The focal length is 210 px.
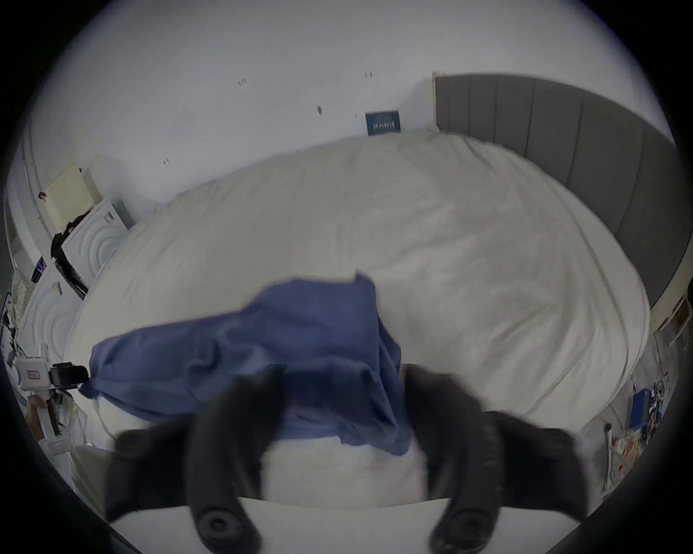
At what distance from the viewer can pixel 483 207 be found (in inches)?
11.78

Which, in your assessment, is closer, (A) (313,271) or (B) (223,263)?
(A) (313,271)

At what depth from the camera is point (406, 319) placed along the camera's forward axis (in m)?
0.210

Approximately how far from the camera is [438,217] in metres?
0.303

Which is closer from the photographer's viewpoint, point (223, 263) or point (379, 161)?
point (223, 263)

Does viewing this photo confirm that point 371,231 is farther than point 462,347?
Yes

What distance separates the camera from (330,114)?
32.21 inches

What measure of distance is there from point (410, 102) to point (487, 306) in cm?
112.0

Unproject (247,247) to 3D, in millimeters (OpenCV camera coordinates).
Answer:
(-178, -53, 340)

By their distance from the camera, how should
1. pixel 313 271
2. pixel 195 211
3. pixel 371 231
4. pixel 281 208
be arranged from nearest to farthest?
pixel 313 271
pixel 371 231
pixel 281 208
pixel 195 211

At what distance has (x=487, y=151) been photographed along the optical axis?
0.427 m

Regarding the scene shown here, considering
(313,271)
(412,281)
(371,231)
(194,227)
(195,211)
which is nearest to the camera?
(412,281)

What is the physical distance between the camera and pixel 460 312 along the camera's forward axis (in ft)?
0.662

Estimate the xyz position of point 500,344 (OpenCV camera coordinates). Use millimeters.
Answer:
(159, 70, 165)

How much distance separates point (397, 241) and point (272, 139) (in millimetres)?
1004

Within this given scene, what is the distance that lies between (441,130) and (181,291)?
1.145 metres

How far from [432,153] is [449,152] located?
0.057 meters

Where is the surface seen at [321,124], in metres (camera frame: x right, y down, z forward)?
(-0.126, -0.782, 0.852)

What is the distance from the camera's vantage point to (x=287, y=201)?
1.410ft

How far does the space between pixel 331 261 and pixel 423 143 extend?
2.035 ft

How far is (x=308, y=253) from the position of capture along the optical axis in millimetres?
300

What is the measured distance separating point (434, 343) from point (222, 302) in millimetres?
285

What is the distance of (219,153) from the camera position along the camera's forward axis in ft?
2.835
